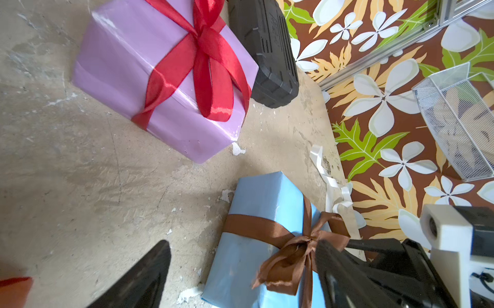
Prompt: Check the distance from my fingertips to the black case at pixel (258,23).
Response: ~333 mm

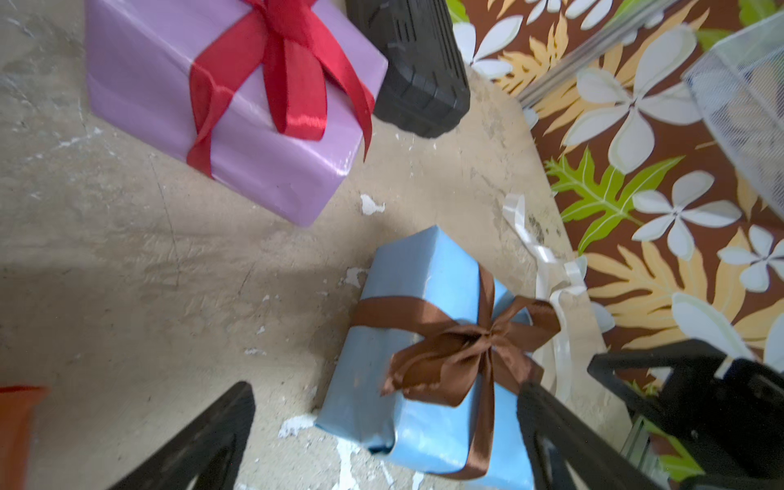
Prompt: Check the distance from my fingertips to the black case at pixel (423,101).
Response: ~285 mm

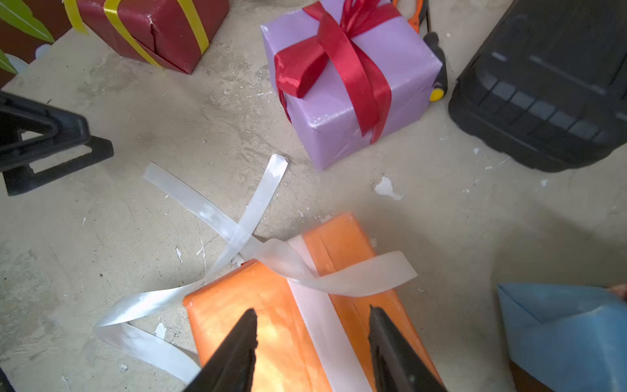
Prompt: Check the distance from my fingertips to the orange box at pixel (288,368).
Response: ~65 mm

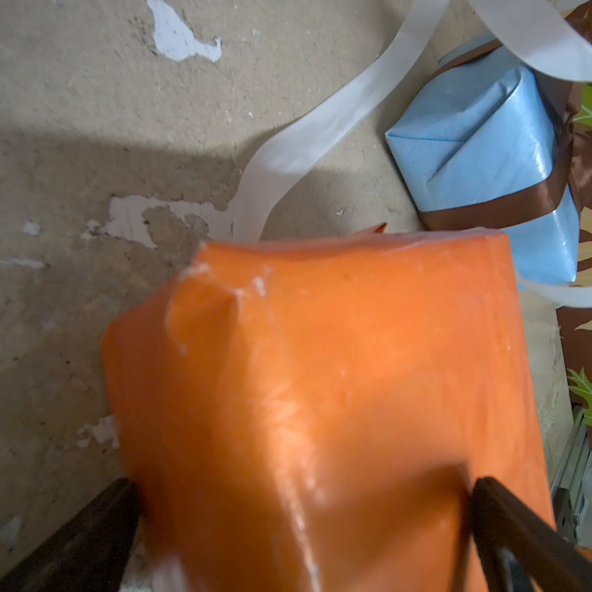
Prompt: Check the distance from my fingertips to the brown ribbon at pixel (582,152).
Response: ~277 mm

